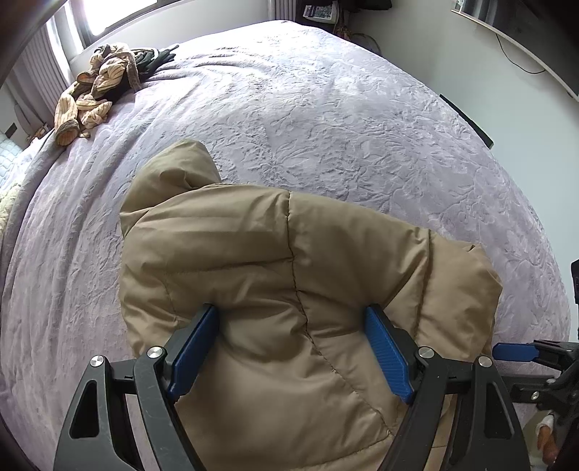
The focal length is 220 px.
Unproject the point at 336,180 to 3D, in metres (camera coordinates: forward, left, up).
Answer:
(0.289, -0.063, 0.089)

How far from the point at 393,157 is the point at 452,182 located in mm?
114

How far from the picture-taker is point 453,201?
11.01 inches

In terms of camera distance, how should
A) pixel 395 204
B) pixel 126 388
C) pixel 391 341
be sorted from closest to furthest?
pixel 126 388 → pixel 391 341 → pixel 395 204

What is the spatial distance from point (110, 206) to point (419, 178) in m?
0.494

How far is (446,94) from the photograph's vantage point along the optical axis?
905 mm

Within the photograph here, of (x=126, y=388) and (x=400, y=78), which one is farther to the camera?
(x=400, y=78)

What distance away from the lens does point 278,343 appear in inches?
3.97

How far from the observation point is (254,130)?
342 millimetres

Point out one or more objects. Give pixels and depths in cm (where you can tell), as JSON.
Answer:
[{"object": "pale lilac textured cover", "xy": [325, 120], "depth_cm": 37.1}, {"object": "window", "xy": [119, 14]}, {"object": "dark screen", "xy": [524, 39]}, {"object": "tan puffer jacket", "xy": [274, 275]}]

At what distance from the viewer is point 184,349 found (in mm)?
77

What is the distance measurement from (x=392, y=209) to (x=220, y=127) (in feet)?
1.048

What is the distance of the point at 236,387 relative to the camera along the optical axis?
0.298 ft

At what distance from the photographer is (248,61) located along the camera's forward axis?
53.0 cm

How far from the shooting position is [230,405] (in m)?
0.085

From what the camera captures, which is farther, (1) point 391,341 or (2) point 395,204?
(2) point 395,204

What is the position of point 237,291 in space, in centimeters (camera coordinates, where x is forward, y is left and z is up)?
(10.6, 2.5, -2.1)

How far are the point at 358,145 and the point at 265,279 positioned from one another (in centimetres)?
31.4
